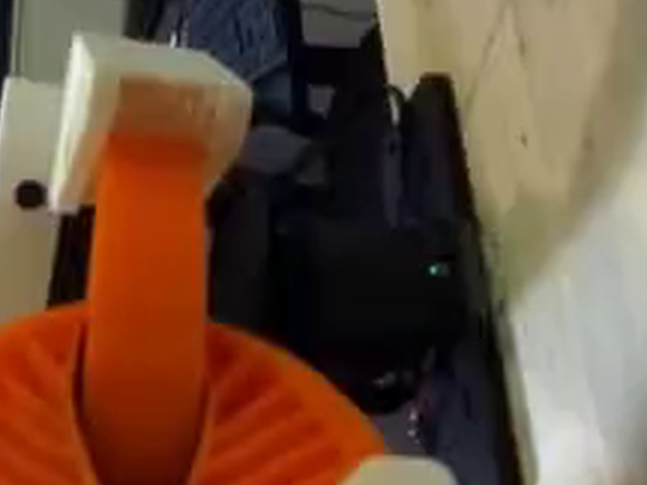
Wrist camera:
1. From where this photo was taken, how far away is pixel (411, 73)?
20.3 in
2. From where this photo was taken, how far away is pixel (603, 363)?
14.2 in
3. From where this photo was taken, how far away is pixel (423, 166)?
18.4 in
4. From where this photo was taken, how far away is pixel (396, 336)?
16.7 in
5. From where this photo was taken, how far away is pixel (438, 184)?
17.8 in
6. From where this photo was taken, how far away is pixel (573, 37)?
15.1 in
